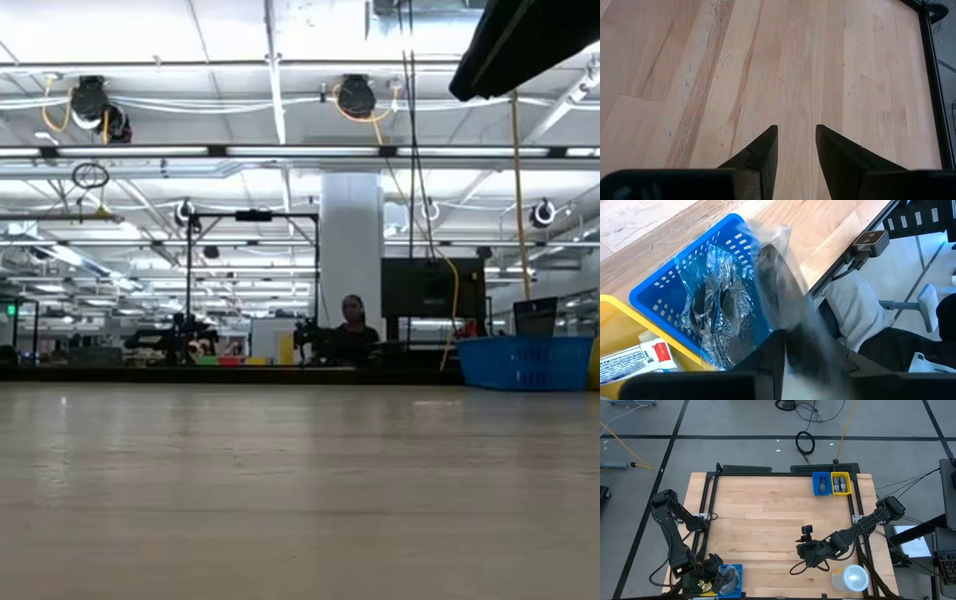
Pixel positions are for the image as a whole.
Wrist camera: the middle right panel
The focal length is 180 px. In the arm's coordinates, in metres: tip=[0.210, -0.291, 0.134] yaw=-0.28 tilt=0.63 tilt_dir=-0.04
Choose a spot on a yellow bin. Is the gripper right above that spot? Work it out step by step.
Yellow bin: pixel (616, 316)
Where the gripper would land: (744, 308)
Gap right in the image ≈ -0.101 m
Gap up in the image ≈ -0.006 m
Image right, in the arm's axes = (cos(yaw), sin(yaw)) = (cos(-0.28), sin(-0.28)) = (0.961, -0.276)
Image up, in the arm's axes = (-sin(yaw), cos(yaw)) = (0.276, 0.961)
Move = gap right * image right + gap up * image up = -0.101 * (0.961, -0.276) + (-0.006) * (0.276, 0.961) = (-0.099, 0.022) m
Target = tip + move = (0.210, -0.291) + (-0.099, 0.022) = (0.111, -0.269) m
Length of the move = sqrt((-0.099)^2 + 0.022^2) = 0.101 m
Lined up (within 0.02 m)? 0.101 >= 0.02, so no
